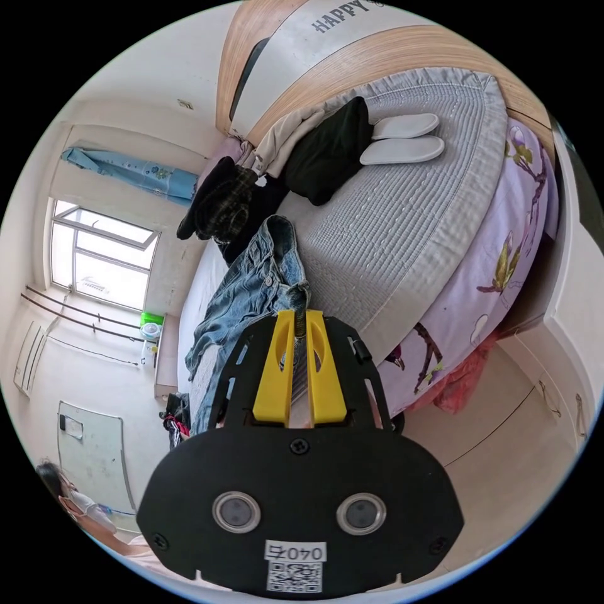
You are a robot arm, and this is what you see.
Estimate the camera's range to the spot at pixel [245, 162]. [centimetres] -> It's 113.8 cm away.
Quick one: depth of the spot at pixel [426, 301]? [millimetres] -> 168 mm, roughly.
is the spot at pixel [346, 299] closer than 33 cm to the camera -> Yes
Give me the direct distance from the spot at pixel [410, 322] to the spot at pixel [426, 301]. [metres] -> It comes to 0.030 m.
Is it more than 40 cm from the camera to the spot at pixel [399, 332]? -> No
